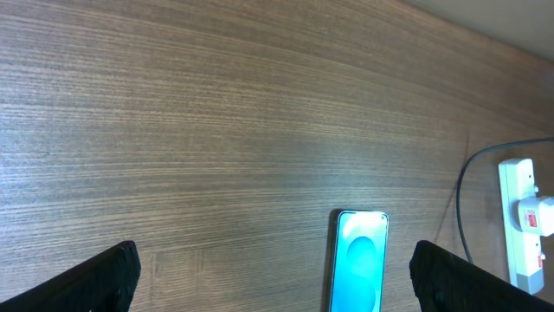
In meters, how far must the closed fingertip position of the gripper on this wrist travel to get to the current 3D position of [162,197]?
0.16

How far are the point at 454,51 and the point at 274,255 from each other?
377mm

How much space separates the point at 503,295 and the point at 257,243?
0.718 ft

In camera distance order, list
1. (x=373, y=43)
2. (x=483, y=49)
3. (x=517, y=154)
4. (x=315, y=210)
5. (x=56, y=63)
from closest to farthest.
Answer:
(x=56, y=63), (x=315, y=210), (x=373, y=43), (x=483, y=49), (x=517, y=154)

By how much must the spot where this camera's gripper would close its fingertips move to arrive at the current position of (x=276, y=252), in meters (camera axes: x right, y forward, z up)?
(0.000, 0.175, -0.058)

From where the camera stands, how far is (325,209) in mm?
296

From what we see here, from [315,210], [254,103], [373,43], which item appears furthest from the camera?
[373,43]

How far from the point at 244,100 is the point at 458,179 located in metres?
0.33

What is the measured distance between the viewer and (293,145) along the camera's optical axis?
0.924ft

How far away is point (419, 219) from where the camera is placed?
0.36 metres

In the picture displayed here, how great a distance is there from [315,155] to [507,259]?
1.300ft

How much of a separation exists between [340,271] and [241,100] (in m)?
0.20

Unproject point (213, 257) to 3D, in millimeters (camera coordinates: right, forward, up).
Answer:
(-56, 244, -88)

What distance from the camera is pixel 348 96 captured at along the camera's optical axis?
12.31 inches

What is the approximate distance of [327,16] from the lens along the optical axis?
30.4 centimetres

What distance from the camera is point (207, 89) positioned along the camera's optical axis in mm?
246

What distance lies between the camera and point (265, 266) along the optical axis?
265 mm

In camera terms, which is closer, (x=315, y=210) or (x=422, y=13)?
(x=315, y=210)

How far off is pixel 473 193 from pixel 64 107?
1.631 feet

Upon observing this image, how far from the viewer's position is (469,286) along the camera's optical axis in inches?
2.70

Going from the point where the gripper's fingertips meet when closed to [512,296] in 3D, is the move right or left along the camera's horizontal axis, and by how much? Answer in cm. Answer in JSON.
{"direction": "right", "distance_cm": 5.1}

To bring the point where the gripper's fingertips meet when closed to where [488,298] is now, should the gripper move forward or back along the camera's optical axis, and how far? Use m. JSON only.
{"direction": "back", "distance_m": 0.033}

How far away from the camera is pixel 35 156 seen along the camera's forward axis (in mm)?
193

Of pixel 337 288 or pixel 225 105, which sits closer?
pixel 225 105

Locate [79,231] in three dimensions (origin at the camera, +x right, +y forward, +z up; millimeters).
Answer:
(-145, 203, -55)

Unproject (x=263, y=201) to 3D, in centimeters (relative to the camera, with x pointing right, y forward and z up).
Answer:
(-1.3, 26.6, -4.2)
